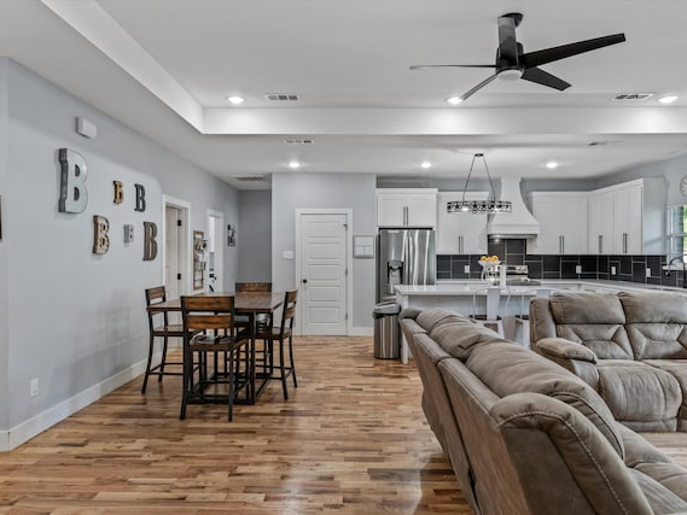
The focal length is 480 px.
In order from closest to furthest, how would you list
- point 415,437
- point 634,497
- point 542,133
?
point 634,497 → point 415,437 → point 542,133

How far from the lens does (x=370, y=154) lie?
20.2 feet

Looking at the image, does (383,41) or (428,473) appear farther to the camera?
(383,41)

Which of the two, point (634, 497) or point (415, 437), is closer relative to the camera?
point (634, 497)

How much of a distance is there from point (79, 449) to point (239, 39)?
3.02 meters

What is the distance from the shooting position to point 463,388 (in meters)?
1.59

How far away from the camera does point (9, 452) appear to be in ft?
10.4

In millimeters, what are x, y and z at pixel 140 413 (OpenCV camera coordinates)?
(-1648, 1266, 3934)

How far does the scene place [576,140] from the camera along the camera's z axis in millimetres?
5422

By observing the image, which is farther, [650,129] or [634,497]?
[650,129]

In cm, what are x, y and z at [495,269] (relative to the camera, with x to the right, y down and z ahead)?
(217, 17, 690)

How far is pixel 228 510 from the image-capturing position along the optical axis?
2.45 metres

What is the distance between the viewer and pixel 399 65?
3933mm

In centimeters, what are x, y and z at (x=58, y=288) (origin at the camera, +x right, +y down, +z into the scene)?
(-219, 24, 372)

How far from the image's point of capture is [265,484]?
8.97 feet

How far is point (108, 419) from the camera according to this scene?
379 centimetres

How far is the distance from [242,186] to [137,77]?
18.3 feet

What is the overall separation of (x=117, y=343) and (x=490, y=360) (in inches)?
157

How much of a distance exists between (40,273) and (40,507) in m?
1.69

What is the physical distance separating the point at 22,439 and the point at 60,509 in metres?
1.14

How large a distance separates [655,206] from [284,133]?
514 centimetres

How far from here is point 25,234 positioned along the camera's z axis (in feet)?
11.1

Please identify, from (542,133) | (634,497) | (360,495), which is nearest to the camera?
(634,497)
